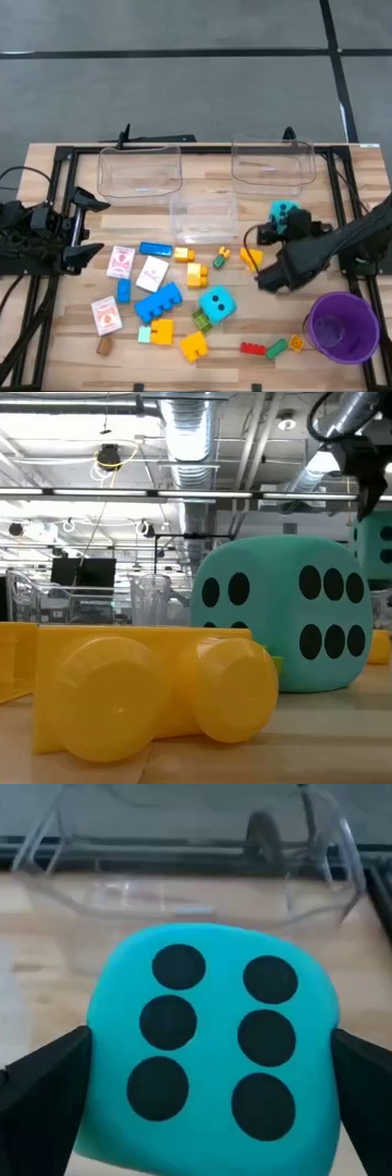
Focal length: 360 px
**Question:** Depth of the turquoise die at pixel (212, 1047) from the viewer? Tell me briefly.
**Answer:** About 10.0 cm from the camera.

